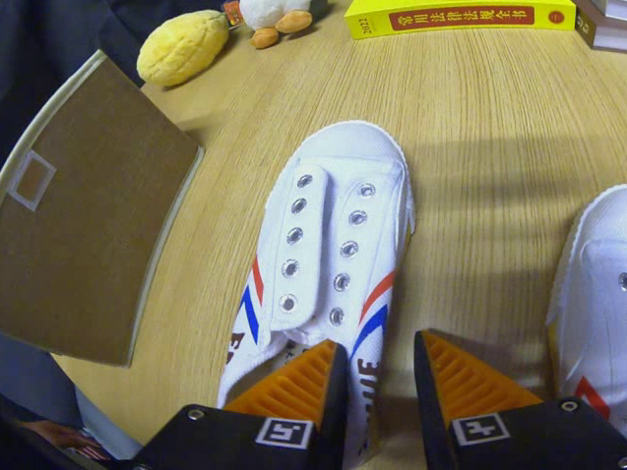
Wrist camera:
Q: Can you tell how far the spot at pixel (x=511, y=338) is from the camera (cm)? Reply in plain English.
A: The spot at pixel (x=511, y=338) sits 13.8 centimetres from the camera.
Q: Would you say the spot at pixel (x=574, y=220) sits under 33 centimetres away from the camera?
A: yes
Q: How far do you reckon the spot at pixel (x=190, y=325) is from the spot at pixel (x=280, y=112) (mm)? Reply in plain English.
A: As the crow flies, the spot at pixel (x=190, y=325) to the spot at pixel (x=280, y=112) is 242 millimetres.
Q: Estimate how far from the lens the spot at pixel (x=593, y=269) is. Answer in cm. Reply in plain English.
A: Looking through the camera, the spot at pixel (x=593, y=269) is about 9.5 centimetres away.
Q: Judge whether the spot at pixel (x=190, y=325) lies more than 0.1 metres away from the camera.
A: yes
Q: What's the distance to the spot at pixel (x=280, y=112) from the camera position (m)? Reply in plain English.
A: From the lens, the spot at pixel (x=280, y=112) is about 0.306 metres away.
